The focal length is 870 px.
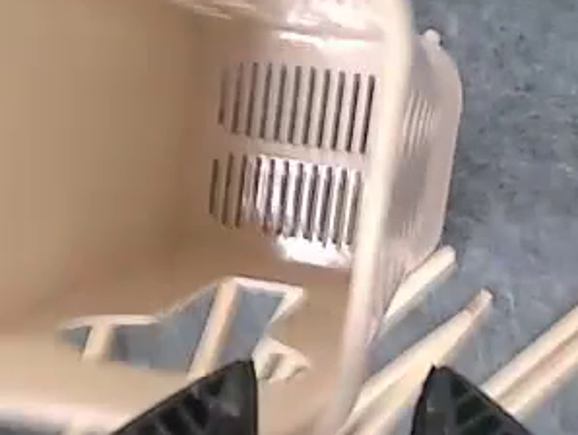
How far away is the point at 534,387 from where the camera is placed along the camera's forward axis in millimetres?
271

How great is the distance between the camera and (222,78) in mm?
288

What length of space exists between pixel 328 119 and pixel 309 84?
13 mm

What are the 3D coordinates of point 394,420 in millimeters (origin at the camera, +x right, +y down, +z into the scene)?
(34, 65, 276)

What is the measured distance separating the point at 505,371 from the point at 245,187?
10.4cm

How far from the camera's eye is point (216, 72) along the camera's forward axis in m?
0.288

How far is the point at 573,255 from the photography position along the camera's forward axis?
27.6cm

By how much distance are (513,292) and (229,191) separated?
9.9cm

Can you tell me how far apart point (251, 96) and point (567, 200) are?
10.8 centimetres

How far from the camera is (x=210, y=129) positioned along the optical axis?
0.962 feet

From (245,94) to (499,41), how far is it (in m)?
0.085

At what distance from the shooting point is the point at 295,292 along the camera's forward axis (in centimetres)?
28.0

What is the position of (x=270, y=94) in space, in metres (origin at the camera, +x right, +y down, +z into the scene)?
(-0.006, -0.040, 0.285)

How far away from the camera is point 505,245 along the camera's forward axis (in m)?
0.279

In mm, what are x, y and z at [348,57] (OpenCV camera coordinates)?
(19, -50, 278)

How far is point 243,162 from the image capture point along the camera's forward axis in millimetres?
293

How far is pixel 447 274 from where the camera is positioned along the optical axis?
0.280m
